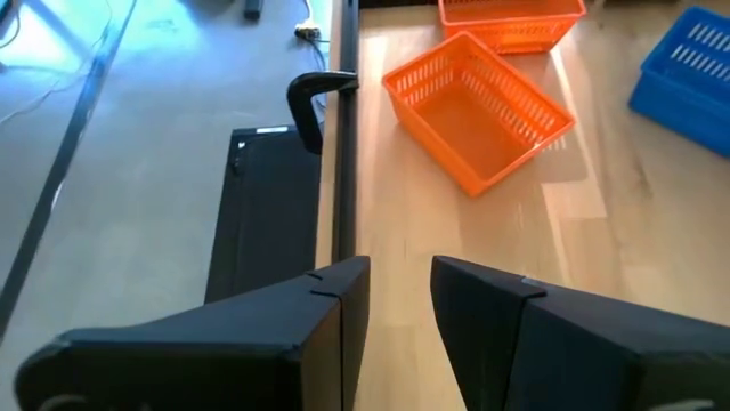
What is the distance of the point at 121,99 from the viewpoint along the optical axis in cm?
152.7

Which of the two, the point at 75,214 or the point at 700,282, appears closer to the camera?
the point at 700,282

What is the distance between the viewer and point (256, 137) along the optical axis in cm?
93.0

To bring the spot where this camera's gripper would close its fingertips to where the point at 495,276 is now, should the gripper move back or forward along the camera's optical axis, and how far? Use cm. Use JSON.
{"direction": "back", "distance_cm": 3.0}

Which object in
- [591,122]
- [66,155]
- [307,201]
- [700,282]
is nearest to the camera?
[700,282]

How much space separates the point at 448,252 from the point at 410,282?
0.156ft

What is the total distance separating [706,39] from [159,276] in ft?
4.388

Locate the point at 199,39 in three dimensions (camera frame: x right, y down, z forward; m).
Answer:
(-0.769, -0.781, 1.665)

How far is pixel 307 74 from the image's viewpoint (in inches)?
16.38

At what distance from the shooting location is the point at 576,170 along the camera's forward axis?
38.3 cm

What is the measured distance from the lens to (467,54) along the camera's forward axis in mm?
411

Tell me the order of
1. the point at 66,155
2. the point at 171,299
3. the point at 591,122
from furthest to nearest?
the point at 66,155 > the point at 171,299 > the point at 591,122

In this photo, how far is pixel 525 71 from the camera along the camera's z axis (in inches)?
17.51

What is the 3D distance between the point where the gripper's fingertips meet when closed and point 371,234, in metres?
0.263

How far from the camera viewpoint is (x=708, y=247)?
0.338m

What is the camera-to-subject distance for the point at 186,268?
1.163 metres

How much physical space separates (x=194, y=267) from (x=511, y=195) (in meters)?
1.067

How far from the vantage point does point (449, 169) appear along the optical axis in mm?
379

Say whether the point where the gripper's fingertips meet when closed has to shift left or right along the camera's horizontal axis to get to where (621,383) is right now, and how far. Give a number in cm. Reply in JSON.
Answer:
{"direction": "right", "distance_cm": 1.8}

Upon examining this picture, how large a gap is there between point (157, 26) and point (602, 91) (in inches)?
77.24

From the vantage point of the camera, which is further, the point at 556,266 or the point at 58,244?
the point at 58,244

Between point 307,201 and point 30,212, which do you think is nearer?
point 307,201

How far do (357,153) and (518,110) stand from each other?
177 mm

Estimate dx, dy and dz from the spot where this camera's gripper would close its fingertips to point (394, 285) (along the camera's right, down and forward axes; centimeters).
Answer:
(1.4, 5.1, 23.9)

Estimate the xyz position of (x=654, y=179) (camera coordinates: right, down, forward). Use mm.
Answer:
(290, -32, 371)

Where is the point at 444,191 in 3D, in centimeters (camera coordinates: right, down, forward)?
(7.9, -2.1, 38.6)

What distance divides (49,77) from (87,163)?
0.590 m
